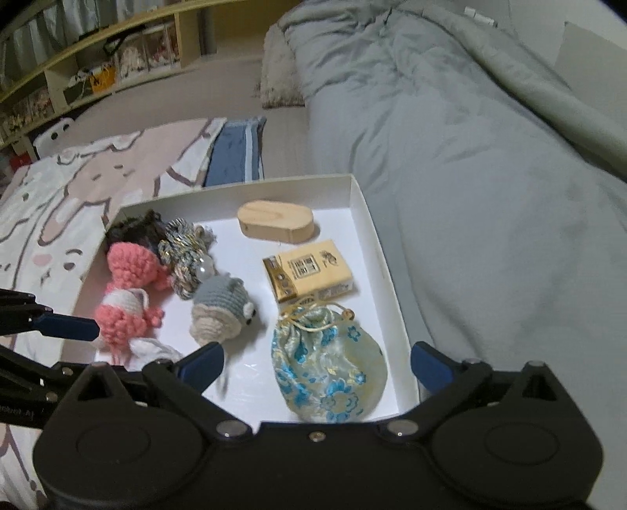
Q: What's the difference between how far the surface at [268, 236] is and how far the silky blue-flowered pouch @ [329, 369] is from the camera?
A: About 4.8 inches.
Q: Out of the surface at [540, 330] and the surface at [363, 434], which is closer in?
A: The surface at [363, 434].
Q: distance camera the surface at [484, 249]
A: About 7.0 inches.
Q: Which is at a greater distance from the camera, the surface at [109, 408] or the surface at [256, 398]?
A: The surface at [256, 398].
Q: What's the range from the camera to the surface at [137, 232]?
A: About 10.7 inches.
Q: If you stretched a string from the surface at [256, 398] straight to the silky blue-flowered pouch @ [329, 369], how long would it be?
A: About 2.8 inches.
